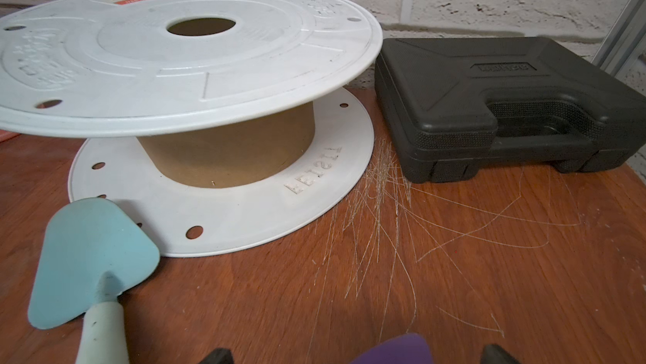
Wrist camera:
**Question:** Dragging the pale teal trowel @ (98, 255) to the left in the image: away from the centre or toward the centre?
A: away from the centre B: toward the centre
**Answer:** A

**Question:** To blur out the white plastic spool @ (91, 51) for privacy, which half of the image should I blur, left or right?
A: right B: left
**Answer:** B

